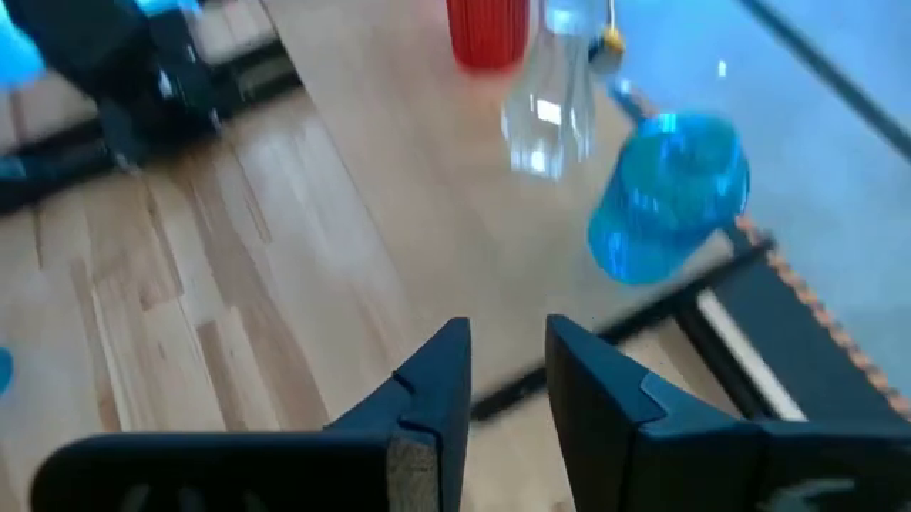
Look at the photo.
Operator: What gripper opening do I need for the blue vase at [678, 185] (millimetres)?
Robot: 57 millimeters
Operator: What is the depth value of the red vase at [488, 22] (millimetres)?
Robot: 312 millimeters
